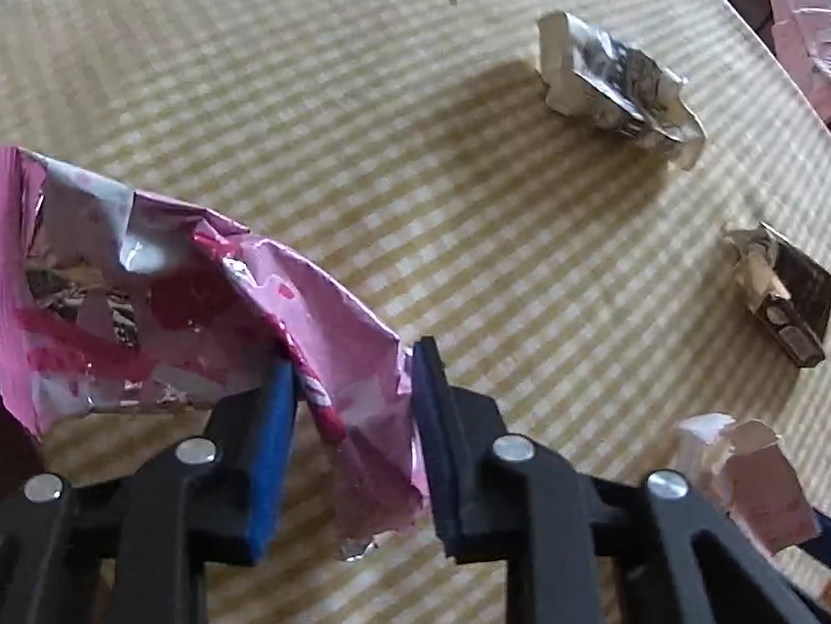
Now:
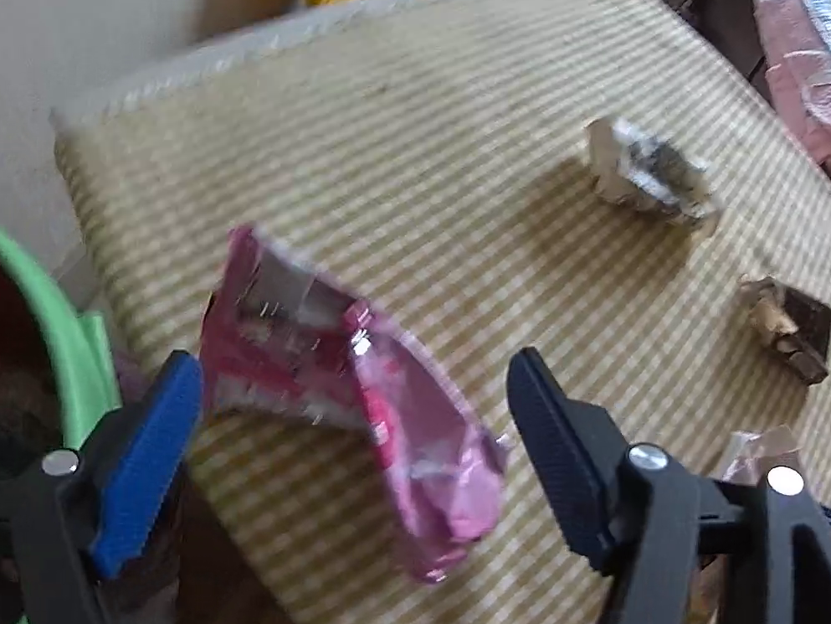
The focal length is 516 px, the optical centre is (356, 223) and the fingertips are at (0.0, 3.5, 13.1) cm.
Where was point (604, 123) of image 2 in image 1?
[559, 17]
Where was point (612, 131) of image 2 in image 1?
[567, 24]
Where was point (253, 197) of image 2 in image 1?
[123, 85]
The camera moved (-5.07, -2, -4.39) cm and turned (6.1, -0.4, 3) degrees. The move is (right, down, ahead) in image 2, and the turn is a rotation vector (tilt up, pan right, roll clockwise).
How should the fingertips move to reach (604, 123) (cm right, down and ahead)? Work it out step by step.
In image 1: (559, 17)
Lens distortion: too large to triangulate
Estimated depth: about 26.3 cm
Right of the camera: about 14.0 cm
Down from the camera: about -5.7 cm
From the fingertips = (right, down, depth) - fingertips = (14.0, -5.7, 26.3) - (0.0, 3.5, 13.1) = (14.0, -9.2, 13.2) cm
Between the fingers? no
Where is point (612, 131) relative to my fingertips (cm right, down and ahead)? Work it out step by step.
In image 1: (567, 24)
Lens distortion: too large to triangulate
Estimated depth: about 25.5 cm
Right of the camera: about 14.0 cm
Down from the camera: about -5.0 cm
From the fingertips = (right, down, depth) - fingertips = (14.0, -5.0, 25.5) - (0.0, 3.5, 13.1) = (14.0, -8.5, 12.4) cm
Between the fingers? no
